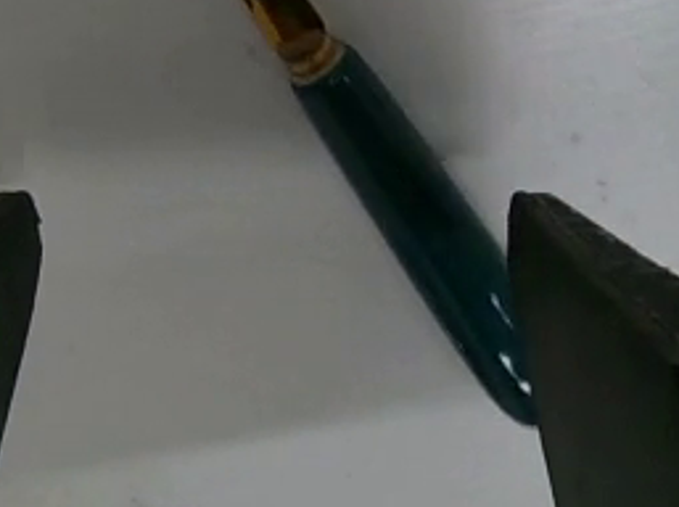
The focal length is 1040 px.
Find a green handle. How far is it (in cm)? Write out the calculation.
Pixel: (424, 217)
Opposite edges: (399, 261), (475, 212)
Size in the image = √((475 - 399)² + (261 - 212)²) = 90 px
Real size ≈ 1.4 cm
Depth = focal length · real size / size in the image = 1040 · 1.4 / 90 = 16.2 cm
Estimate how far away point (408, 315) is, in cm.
17.7
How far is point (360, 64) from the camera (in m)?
0.145
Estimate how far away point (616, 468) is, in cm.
9.7
